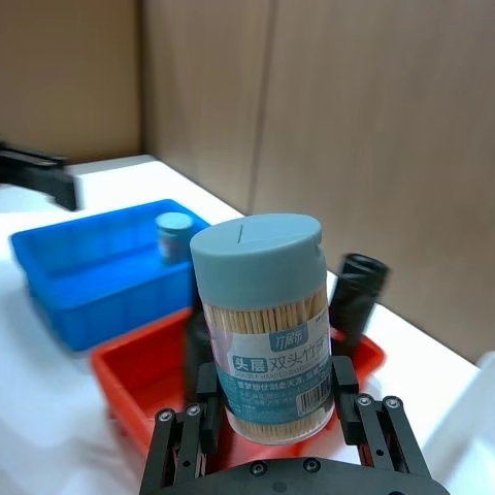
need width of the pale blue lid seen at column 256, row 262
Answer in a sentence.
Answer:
The true width of the pale blue lid seen at column 256, row 262 is 4.2 centimetres.
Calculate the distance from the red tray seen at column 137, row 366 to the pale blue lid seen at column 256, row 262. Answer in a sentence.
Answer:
Going straight from the red tray seen at column 137, row 366 to the pale blue lid seen at column 256, row 262 covers 33.0 centimetres.
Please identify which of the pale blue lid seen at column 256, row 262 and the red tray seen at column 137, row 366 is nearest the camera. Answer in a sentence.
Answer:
Between the pale blue lid seen at column 256, row 262 and the red tray seen at column 137, row 366, the lens is nearest to the pale blue lid.
